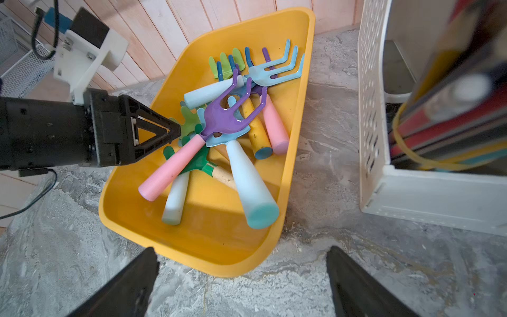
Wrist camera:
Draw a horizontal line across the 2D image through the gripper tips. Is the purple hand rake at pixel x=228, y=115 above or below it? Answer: above
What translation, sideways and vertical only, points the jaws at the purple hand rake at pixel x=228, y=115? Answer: 0.023 m left, 0.025 m up
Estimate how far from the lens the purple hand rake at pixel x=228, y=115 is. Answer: about 0.247 m
